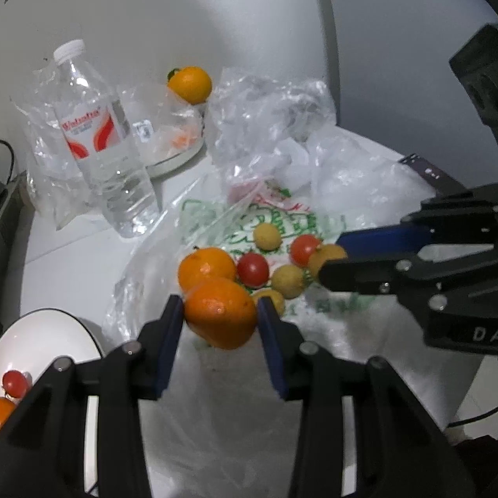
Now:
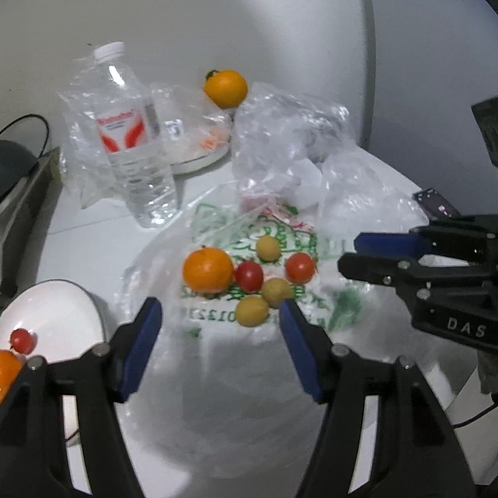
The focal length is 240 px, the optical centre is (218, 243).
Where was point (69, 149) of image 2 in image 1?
[36, 167]
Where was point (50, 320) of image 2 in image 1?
[41, 356]
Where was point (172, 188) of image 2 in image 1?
[151, 191]
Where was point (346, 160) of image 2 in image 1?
[330, 134]
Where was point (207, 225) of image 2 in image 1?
[197, 222]
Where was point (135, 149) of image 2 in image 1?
[107, 151]
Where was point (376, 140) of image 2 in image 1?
[346, 118]
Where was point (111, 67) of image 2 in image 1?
[71, 66]
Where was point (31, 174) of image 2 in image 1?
[0, 202]
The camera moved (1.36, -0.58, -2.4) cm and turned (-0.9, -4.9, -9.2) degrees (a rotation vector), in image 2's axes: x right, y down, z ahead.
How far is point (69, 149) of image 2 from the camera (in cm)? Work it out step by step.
In image 1: (36, 167)
Lens distortion: too large to triangulate
Depth ≈ 29.6 cm
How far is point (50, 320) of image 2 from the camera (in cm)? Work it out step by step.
In image 1: (41, 356)
Lens distortion: too large to triangulate
Depth ≈ 20.1 cm
